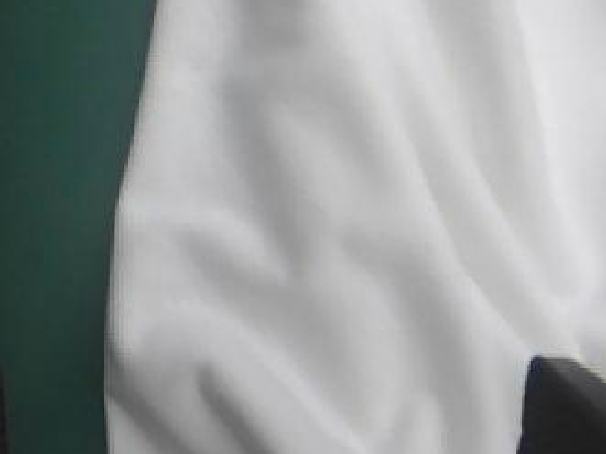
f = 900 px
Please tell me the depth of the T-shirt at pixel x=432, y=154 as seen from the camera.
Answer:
In this image, the depth of the T-shirt at pixel x=432, y=154 is roughly 24 centimetres.
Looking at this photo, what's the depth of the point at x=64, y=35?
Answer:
The z-distance from the camera to the point at x=64, y=35 is 24 centimetres.
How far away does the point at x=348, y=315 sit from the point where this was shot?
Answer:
From where the picture was taken, the point at x=348, y=315 is about 24 centimetres away.
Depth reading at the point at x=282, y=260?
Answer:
In this image, the depth of the point at x=282, y=260 is roughly 24 centimetres.
